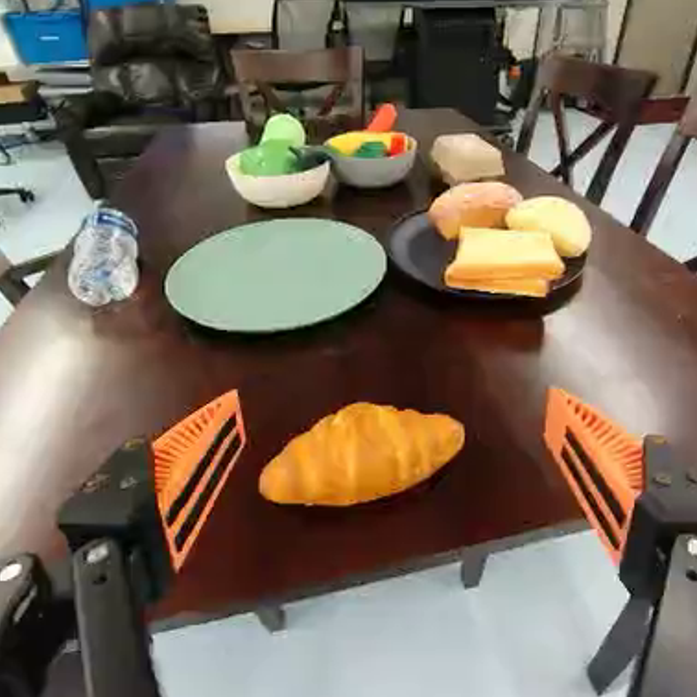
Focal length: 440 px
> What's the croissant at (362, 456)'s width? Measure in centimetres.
6.5cm.
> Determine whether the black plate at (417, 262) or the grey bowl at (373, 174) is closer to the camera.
The black plate.
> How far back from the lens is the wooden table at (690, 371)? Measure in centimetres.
40.1cm.
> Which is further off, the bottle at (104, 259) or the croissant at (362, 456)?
The bottle.
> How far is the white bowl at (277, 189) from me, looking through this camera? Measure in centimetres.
66.9cm.
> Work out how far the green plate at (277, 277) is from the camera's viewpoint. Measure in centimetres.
52.8cm.
